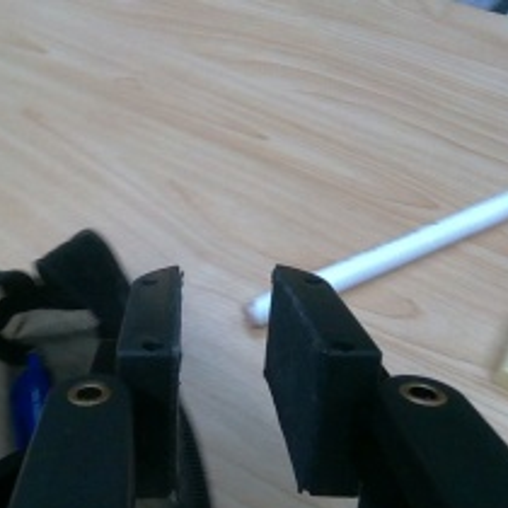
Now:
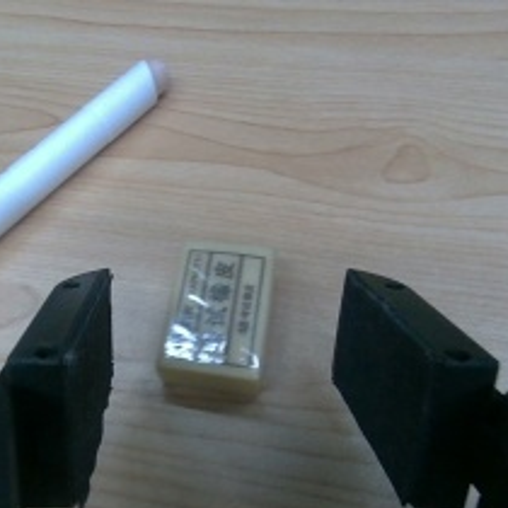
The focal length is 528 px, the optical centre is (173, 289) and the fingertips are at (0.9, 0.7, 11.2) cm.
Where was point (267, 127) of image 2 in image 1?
out of view
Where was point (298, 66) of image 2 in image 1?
out of view
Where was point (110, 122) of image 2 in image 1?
[480, 223]
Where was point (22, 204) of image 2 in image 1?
[413, 256]
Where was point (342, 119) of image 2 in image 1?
out of view
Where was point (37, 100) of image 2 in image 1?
[422, 188]
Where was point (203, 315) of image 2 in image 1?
out of view
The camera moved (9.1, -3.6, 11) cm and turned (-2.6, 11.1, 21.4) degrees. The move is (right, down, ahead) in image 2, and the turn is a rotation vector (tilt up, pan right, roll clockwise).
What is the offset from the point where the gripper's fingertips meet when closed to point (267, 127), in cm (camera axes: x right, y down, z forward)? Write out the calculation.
In image 1: out of view, so can't triangulate
Estimated depth ≈ 15.6 cm
Right of the camera = (x - centre x) * depth / focal length = (267 - 173) * 15.6 / 528 = 2.8 cm
Down from the camera = (y - centre y) * depth / focal length = (127 - 289) * 15.6 / 528 = -4.8 cm
Offset = (right, down, depth) - fingertips = (2.8, -4.8, 15.6) - (0.9, 0.7, 11.2) = (1.9, -5.5, 4.4) cm
Between the fingers? no
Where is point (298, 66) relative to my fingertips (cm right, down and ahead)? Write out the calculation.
In image 1: out of view, so can't triangulate
Estimated depth ≈ 16.7 cm
Right of the camera = (x - centre x) * depth / focal length = (298 - 173) * 16.7 / 528 = 4.0 cm
Down from the camera = (y - centre y) * depth / focal length = (66 - 289) * 16.7 / 528 = -7.1 cm
Offset = (right, down, depth) - fingertips = (4.0, -7.1, 16.7) - (0.9, 0.7, 11.2) = (3.1, -7.8, 5.5) cm
Between the fingers? no
